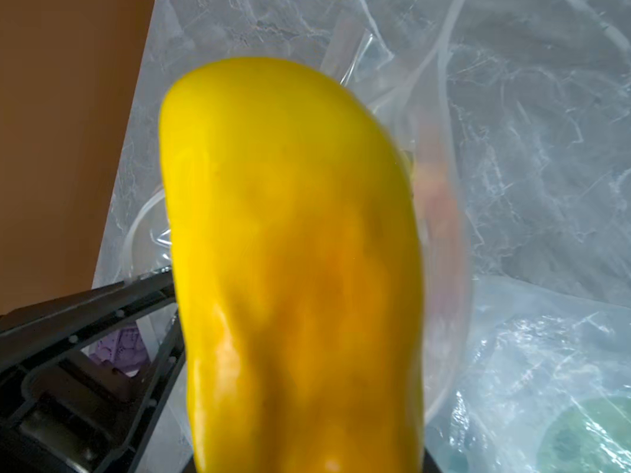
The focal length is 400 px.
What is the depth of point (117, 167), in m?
0.603
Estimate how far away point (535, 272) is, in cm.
26.6
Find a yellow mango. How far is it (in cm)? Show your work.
Location: (295, 239)
Endpoints: (185, 336), (422, 310)
Size in pixels = √((422 - 185)² + (336 - 310)²) = 238 px
Physical size ≈ 4.1 cm
Depth = focal length × physical size / size in pixels = 400 × 4.1 / 238 = 6.9 cm
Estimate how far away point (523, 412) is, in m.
0.261
